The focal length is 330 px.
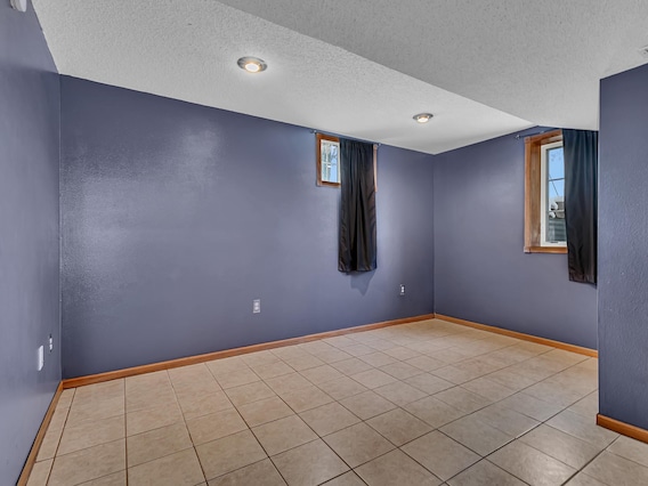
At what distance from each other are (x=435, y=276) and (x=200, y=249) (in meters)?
3.36

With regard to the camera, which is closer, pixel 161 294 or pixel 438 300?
pixel 161 294

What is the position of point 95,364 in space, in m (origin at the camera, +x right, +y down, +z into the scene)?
(-1.87, 1.00, 2.81)

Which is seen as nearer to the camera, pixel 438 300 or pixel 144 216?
pixel 144 216

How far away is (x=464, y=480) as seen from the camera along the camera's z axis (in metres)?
1.56

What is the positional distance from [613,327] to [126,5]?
341 centimetres

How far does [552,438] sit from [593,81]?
222cm

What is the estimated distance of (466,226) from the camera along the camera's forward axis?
4.49 metres

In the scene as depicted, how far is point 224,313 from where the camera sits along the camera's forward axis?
3356mm

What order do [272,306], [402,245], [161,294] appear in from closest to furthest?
[161,294] → [272,306] → [402,245]

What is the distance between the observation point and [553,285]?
11.6 ft

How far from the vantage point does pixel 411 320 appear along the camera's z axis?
185 inches

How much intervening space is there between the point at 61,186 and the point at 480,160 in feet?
14.7

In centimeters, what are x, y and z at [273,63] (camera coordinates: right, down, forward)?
(-37, -132, 246)

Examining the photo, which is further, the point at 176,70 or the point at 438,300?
the point at 438,300

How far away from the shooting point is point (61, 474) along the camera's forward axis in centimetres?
171

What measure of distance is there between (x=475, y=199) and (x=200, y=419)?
13.0ft

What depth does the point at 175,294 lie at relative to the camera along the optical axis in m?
3.13

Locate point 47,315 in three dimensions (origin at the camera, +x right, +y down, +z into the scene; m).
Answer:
(-1.82, 0.48, 2.26)

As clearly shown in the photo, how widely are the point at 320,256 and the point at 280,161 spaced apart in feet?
3.87

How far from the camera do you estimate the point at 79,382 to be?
108 inches

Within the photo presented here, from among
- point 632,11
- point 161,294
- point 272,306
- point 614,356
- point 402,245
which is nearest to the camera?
point 632,11

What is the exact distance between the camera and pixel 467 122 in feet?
11.8
